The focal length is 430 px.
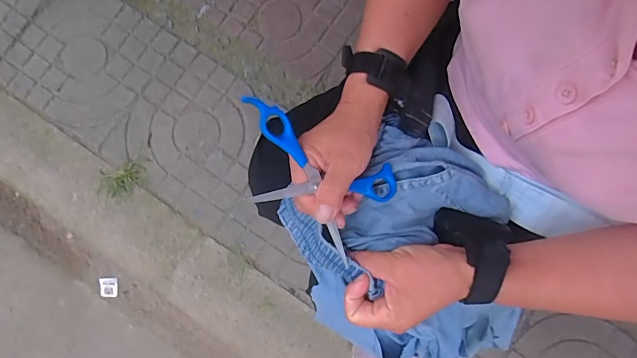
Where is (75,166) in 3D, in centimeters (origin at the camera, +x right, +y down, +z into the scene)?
(-50.7, -2.5, 89.2)

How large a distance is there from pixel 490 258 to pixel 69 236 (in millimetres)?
875

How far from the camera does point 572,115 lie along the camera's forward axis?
0.902 feet

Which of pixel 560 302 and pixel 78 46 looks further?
pixel 78 46

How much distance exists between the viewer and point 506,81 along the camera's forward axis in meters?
0.32

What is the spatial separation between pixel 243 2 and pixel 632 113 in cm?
82.7

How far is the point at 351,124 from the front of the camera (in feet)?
1.26

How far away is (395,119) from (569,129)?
18.9cm

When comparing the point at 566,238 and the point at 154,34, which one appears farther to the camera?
the point at 154,34

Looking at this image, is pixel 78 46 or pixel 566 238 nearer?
pixel 566 238

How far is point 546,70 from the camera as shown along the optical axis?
282 millimetres

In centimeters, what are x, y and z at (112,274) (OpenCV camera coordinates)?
(-44.3, 20.5, 91.7)

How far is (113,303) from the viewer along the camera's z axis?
92.1 cm

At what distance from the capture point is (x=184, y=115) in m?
0.88

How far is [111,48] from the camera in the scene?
90.9 centimetres

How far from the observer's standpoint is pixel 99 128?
35.44 inches

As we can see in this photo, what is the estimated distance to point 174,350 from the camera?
897mm

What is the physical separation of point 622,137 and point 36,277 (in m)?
1.06

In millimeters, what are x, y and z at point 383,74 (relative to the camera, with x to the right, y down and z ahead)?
(60, -96, 396)

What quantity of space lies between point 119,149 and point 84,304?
13.64 inches

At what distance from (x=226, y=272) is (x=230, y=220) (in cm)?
10.4
